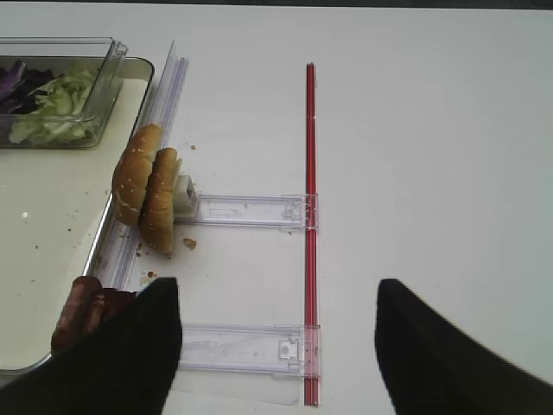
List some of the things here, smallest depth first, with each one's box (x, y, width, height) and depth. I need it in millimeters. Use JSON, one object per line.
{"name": "brown sausage", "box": [51, 276, 51, 77], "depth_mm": 267}
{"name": "brown sausage", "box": [82, 290, 23, 45], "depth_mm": 284}
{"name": "red strip", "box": [304, 63, 15, 343], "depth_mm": 313}
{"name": "bread bun", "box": [112, 124, 50, 102], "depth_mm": 316}
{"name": "clear plastic rail", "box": [180, 324, 140, 54], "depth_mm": 327}
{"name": "bread bun", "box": [139, 148, 41, 105], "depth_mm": 328}
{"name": "clear plastic rail", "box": [175, 194, 142, 37], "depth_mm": 406}
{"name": "beige tray", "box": [0, 58, 154, 316], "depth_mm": 413}
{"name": "clear plastic container", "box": [0, 38, 127, 111], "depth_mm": 456}
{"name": "purple cabbage", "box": [0, 61, 54, 53], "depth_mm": 475}

